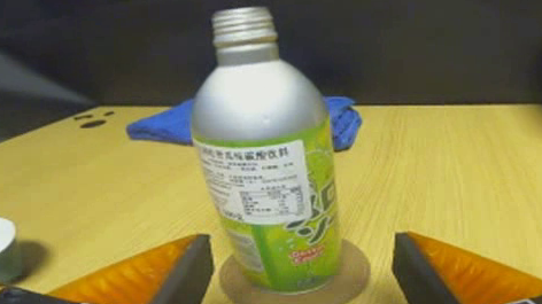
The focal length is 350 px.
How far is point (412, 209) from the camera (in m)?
0.263
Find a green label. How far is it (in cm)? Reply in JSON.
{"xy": [269, 177], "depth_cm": 14.8}
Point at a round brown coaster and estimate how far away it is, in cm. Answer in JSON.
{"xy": [258, 299], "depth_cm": 18.6}
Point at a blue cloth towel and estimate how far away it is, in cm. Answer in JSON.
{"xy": [167, 125], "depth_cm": 49.7}
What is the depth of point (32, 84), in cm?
64.4
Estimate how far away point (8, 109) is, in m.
0.621
